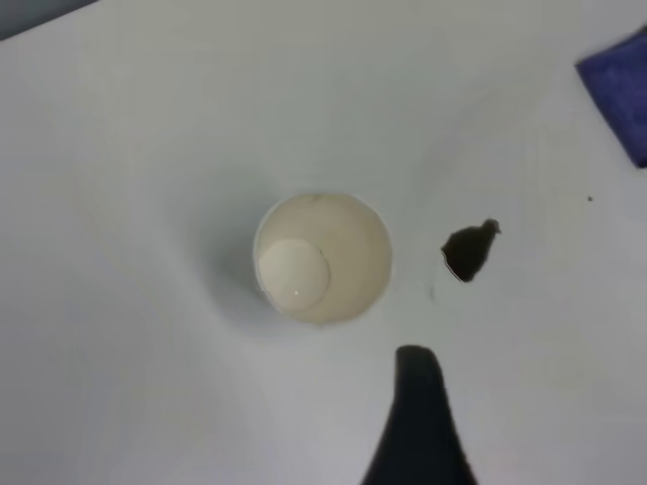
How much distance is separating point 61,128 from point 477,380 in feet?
1.270

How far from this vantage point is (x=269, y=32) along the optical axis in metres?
0.525

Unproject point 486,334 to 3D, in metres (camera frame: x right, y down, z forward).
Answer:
(0.133, 0.073, 0.530)

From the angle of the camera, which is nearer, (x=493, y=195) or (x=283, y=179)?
(x=283, y=179)

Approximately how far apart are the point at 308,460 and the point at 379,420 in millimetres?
64

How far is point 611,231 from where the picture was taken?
57.5 cm

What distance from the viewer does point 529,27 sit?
589 millimetres

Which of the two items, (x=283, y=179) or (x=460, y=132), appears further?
(x=460, y=132)

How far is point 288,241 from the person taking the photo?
19.66 inches

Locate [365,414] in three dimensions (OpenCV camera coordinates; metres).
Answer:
(0.028, 0.132, 0.494)

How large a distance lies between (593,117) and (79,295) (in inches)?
18.86

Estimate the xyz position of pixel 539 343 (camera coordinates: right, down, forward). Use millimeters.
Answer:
(181, 81, 541)

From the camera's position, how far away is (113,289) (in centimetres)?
46.3

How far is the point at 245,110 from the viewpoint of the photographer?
1.670 ft

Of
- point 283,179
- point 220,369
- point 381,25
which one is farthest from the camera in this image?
point 381,25

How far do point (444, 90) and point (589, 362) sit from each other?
0.896ft

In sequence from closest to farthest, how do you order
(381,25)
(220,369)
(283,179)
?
(220,369) → (283,179) → (381,25)

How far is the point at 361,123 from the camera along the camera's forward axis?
532mm

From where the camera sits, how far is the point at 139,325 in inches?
18.26

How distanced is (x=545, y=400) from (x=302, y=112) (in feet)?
1.052

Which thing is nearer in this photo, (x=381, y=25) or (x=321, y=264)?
(x=321, y=264)

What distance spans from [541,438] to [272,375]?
235 mm

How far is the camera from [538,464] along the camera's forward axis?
52.2cm
